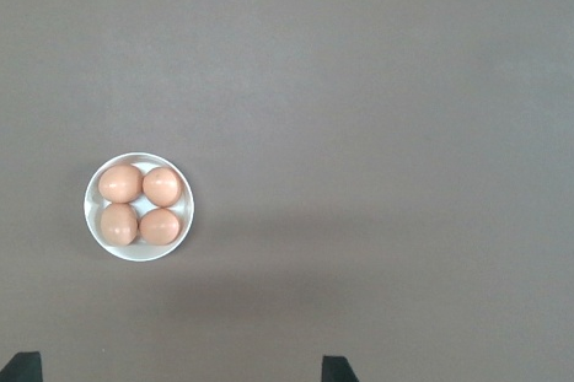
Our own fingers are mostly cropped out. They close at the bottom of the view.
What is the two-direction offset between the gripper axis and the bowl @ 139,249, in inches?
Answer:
Left 2.9 inches; down 1.8 inches.
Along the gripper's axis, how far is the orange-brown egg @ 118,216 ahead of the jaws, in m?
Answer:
0.357 metres.
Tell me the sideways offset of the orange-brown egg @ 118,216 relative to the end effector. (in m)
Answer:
Left 0.094 metres.
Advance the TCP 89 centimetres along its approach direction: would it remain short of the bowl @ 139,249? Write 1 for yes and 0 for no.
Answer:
0
